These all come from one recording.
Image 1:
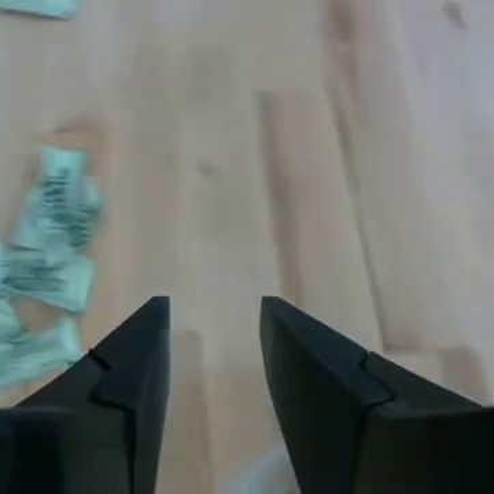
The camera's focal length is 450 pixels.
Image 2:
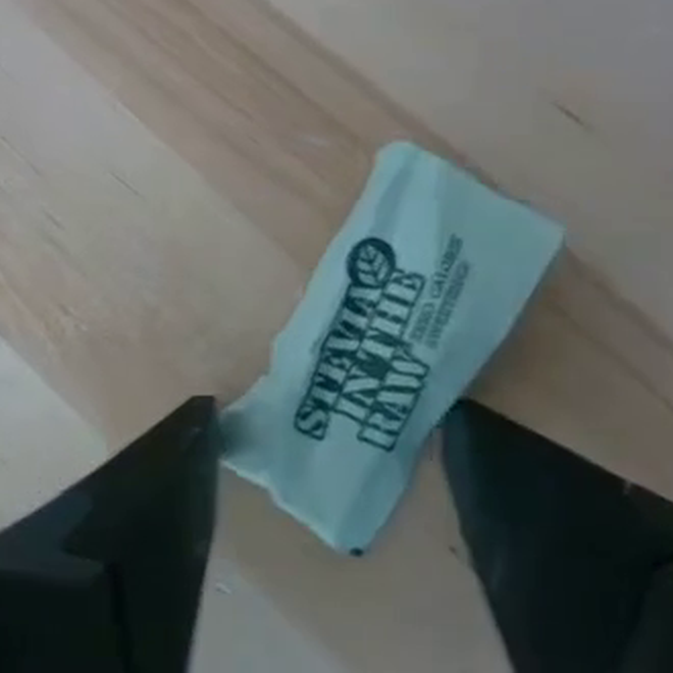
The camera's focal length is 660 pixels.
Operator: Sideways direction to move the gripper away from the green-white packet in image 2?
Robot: left
